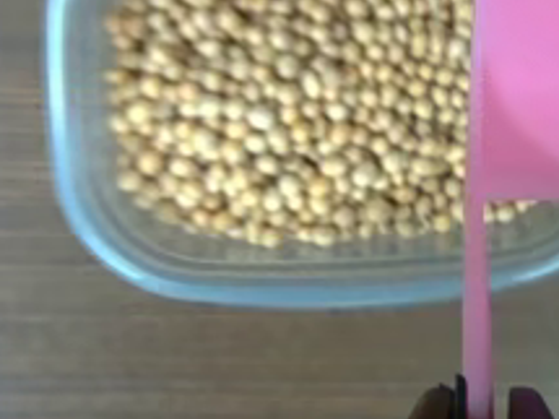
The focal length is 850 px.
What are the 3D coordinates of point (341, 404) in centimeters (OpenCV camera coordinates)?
(2.5, 7.1, 32.1)

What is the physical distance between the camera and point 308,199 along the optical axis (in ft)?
0.831

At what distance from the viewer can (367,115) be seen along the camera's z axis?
0.251 meters

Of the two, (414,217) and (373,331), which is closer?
(414,217)

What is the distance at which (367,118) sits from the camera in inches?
9.88

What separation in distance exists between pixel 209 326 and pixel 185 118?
0.320 ft

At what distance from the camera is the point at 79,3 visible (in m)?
0.231

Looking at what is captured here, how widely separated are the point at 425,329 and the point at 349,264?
85mm

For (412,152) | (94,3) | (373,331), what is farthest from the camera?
(373,331)

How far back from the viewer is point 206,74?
9.58 inches

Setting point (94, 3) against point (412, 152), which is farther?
point (412, 152)

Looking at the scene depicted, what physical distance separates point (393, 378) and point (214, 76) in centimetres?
13.9

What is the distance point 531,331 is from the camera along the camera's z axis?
0.314 meters

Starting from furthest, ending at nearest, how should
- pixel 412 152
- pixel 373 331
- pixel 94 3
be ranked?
pixel 373 331 > pixel 412 152 > pixel 94 3

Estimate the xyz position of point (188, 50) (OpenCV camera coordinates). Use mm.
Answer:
(-24, -45, 246)

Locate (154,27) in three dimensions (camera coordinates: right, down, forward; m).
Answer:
(-0.033, -0.051, 0.245)

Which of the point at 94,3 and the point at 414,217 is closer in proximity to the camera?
the point at 94,3

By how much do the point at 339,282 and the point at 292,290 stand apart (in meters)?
0.013

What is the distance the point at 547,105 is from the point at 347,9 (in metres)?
0.147

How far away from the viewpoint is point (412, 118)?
0.834ft

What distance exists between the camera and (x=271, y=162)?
25.0 cm

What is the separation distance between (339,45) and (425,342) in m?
0.125

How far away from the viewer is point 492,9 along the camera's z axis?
0.346ft
